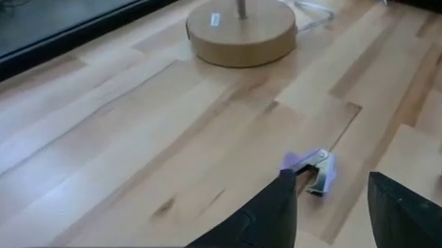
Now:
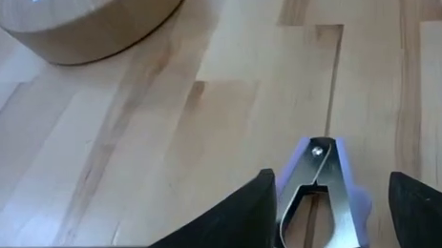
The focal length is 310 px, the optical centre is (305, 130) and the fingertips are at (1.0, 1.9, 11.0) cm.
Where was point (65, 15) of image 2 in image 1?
[224, 40]
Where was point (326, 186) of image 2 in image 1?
[318, 168]
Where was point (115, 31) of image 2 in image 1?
[242, 58]
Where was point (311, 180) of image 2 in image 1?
[313, 164]
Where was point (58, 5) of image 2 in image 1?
[222, 33]
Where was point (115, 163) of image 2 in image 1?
[216, 121]
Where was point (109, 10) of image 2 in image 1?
[246, 47]
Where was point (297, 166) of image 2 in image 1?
[310, 156]
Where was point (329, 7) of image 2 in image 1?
[360, 96]
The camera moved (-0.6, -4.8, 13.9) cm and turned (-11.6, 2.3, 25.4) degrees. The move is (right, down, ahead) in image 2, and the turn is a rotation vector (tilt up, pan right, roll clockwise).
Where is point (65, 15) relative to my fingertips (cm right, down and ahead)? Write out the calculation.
Same point in image 1: (224, 40)
Lens distortion: small
Without the rotation = (224, 40) rotated by (11.6, -2.3, -25.4) degrees = (157, 19)
Parallax in x = 157 - 65 = 92 px
Pixels from centre = 157 - 305 = -148 px
Depth = (focal length · move right - pixels from centre · move ahead) / parallax = (310 · (-0.6) - (-148) · 13.9) / 92 = (-186 - (-2057.2)) / 92 = 1871.2 / 92 = 20.3 cm
Right of the camera ≈ -15.9 cm
Down from the camera ≈ -7.6 cm
From the fingertips = (right, down, depth) - fingertips = (-15.9, -7.6, 20.3) - (1.0, 1.9, 11.0) = (-16.9, -9.5, 9.3) cm
Is that point where the fingertips would close? no
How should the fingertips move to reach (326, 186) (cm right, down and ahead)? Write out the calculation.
Same point in image 1: (318, 168)
Lens distortion: small
Without the rotation = (318, 168) rotated by (11.6, -2.3, -25.4) degrees = (307, 101)
Parallax in y = 101 - 186 = -85 px
Pixels from centre = 101 - 130 = -29 px
Depth = (focal length · move down - pixels from centre · move ahead) / parallax = (310 · (-4.8) - (-29) · 13.9) / (-85) = (-1488 - (-403.1)) / (-85) = -1084.9 / (-85) = 12.8 cm
Right of the camera = (x - centre x) · depth / focal length = (326 - 305) · 12.8 / 310 = 0.9 cm
Down from the camera = (y - centre y) · depth / focal length = (186 - 130) · 12.8 / 310 = 2.3 cm
From the fingertips = (right, down, depth) - fingertips = (0.9, 2.3, 12.8) - (1.0, 1.9, 11.0) = (-0.1, 0.4, 1.8) cm
Is that point where the fingertips would close? no
